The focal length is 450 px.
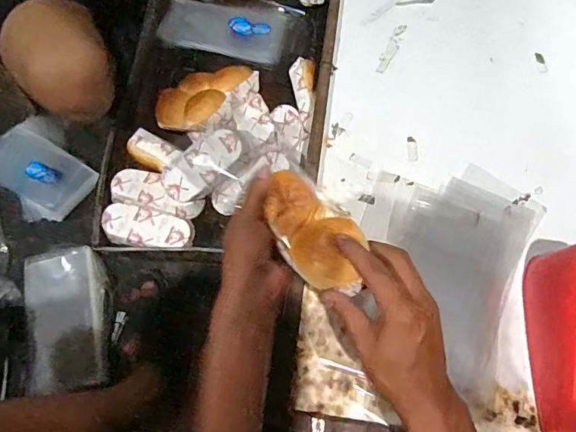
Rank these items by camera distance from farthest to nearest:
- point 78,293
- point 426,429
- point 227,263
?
point 78,293 > point 227,263 > point 426,429

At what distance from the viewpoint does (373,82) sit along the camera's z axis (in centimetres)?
65.6

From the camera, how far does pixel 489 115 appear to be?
63.5 centimetres

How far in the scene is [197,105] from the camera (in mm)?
717

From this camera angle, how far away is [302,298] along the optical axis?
54.2 cm

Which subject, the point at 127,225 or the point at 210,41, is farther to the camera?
the point at 210,41

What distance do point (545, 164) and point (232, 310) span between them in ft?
1.57

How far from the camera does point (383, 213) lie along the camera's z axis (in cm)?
58.1

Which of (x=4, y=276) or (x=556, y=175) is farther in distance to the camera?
(x=4, y=276)

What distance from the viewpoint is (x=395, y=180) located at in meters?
0.60

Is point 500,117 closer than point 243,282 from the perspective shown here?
No

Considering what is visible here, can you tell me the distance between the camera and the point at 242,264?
404 millimetres

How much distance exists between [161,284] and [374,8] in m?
0.60

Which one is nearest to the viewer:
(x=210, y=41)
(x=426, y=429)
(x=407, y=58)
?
(x=426, y=429)

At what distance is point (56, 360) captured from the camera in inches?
30.69

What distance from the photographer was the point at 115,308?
2.620ft

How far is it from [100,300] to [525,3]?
2.856ft

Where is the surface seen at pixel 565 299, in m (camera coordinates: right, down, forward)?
(0.295, 0.088, 0.477)

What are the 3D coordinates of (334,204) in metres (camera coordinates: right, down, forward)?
(0.061, -0.016, 0.585)

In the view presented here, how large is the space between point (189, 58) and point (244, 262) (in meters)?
0.62

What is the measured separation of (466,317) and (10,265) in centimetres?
80.2

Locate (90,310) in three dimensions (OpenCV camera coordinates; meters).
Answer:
(-0.342, 0.161, 0.800)

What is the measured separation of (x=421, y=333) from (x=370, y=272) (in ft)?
0.20
